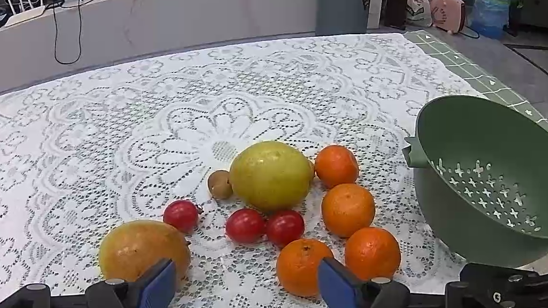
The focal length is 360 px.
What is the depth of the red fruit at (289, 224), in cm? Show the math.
Real size: about 3.3 cm
Opposite edges: (267, 236), (302, 218)
Apparent size = sqrt((302 - 267)^2 + (236 - 218)^2) = 39 px
Depth = focal length * real size / apparent size = 360 * 3.3 / 39 = 30.5 cm
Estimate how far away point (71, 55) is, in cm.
144.0
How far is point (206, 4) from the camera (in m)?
1.482
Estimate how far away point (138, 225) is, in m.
0.254
